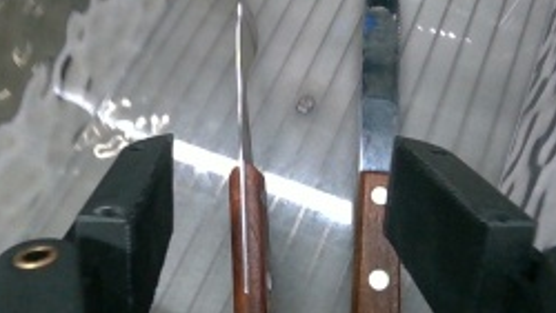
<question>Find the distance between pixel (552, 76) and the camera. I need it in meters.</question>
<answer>0.174</answer>
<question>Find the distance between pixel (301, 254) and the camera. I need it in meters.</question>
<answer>0.171</answer>
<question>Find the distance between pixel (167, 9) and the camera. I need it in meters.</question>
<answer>0.205</answer>
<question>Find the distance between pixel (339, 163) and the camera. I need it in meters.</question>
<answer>0.182</answer>
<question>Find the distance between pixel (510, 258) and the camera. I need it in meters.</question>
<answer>0.073</answer>
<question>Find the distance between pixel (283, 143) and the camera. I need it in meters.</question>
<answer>0.185</answer>
